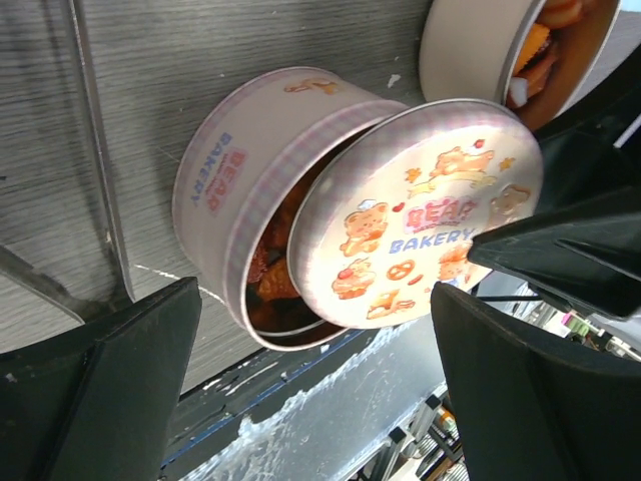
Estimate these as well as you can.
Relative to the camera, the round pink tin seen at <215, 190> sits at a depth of 0.160 m.
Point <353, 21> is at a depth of 0.200 m.
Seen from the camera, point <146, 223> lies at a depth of 0.187 m.
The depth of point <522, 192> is 0.200 m.
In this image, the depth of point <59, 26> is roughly 0.127 m.
